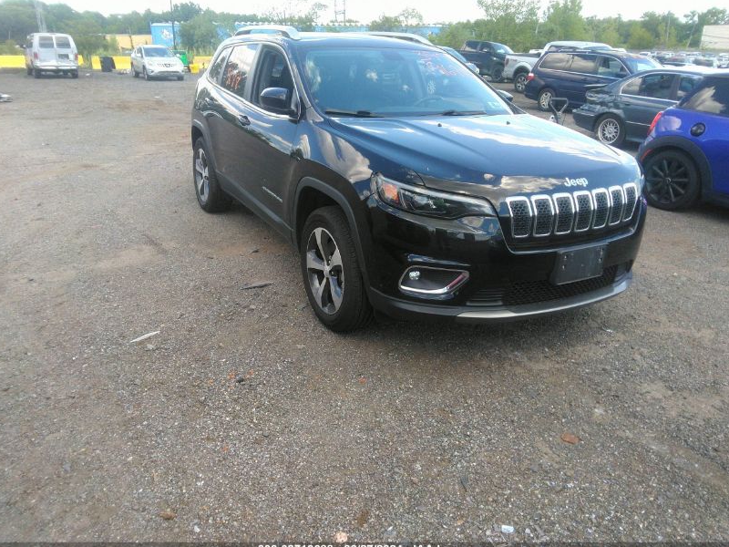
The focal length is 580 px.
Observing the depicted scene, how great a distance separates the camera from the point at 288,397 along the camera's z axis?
3.11 m

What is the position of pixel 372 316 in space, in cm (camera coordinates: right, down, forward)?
(5, 27, 361)

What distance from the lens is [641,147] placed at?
23.0ft

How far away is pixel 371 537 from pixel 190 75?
1461 inches

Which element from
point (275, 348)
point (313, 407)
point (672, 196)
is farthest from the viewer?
point (672, 196)

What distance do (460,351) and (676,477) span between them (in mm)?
1331

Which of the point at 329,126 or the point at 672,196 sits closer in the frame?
the point at 329,126

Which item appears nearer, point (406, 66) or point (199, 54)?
point (406, 66)

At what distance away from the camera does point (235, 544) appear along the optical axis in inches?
87.8

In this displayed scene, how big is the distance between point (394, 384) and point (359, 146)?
53.8 inches

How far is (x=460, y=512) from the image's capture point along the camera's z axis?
2.38m

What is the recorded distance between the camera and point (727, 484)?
2.54 m

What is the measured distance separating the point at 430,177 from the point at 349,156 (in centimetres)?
56

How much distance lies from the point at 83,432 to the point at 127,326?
114 cm

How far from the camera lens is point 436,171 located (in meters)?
3.06

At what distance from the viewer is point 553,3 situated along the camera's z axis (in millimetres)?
47025

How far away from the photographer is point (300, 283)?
15.0 feet

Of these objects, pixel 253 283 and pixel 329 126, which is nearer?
pixel 329 126

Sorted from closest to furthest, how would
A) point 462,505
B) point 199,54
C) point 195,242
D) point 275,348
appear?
point 462,505 < point 275,348 < point 195,242 < point 199,54

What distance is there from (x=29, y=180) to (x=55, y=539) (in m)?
6.97

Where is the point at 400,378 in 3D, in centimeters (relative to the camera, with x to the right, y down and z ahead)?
(20, 60, 328)

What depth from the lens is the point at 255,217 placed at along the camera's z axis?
6255 millimetres

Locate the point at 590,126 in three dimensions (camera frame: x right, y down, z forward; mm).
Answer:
(4419, -2885, 11341)
